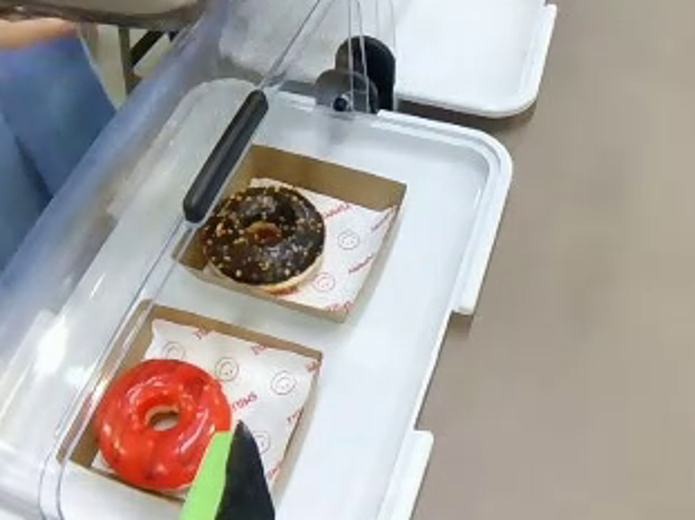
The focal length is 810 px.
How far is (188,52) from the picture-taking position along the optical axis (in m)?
0.52

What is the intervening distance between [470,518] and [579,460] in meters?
0.09

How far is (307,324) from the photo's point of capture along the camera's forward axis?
23.28 inches

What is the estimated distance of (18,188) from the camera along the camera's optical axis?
2.320 feet

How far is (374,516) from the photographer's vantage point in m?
0.50

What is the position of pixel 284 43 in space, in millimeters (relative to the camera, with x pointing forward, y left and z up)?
(504, 41, 138)

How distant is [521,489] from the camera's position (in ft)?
1.70

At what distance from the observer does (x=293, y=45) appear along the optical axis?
1.639 feet

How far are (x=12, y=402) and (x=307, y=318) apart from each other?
256mm

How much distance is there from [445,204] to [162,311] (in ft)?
0.79

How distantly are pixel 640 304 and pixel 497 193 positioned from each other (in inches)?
5.65

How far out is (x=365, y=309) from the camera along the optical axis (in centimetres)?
59.7

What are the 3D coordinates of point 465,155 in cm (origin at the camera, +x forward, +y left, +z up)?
(67.4, -10.0, 8.8)

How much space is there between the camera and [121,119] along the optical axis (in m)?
0.49

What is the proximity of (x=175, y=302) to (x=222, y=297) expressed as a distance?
0.04 meters

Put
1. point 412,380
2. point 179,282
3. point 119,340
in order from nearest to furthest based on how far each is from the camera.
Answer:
point 119,340
point 412,380
point 179,282

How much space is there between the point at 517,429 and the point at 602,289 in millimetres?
141

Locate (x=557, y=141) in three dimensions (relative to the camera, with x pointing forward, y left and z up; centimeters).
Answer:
(70.3, -18.8, 10.5)

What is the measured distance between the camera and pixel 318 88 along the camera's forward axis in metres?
0.68

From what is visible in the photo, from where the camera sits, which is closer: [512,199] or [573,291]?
[573,291]

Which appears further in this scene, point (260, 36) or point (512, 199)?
point (512, 199)

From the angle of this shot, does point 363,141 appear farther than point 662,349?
Yes

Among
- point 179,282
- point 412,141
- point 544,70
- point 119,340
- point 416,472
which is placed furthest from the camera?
point 544,70
